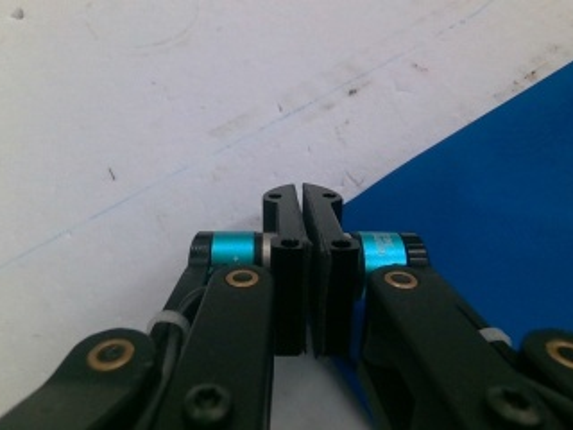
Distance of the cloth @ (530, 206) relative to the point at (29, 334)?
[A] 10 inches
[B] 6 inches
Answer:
B
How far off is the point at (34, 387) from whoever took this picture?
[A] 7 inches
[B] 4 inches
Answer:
B
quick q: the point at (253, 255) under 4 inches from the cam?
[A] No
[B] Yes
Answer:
B
